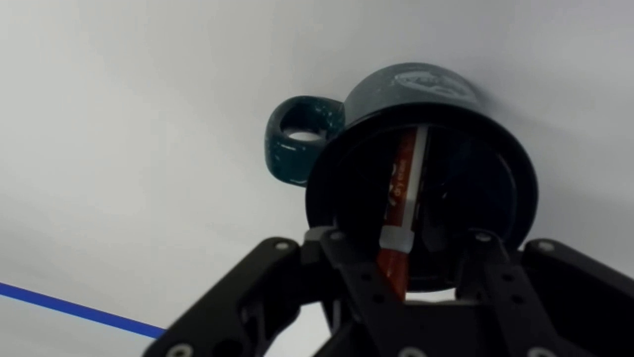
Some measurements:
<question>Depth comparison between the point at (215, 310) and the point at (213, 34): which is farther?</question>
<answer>The point at (213, 34)</answer>
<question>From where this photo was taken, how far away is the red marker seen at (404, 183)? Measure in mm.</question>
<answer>~198 mm</answer>
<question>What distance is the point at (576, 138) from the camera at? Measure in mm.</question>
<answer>~226 mm</answer>
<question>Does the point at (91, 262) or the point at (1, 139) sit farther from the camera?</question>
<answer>The point at (91, 262)</answer>
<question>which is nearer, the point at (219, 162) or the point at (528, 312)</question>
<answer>The point at (528, 312)</answer>
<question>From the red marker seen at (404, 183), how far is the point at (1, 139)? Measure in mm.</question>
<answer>~329 mm</answer>
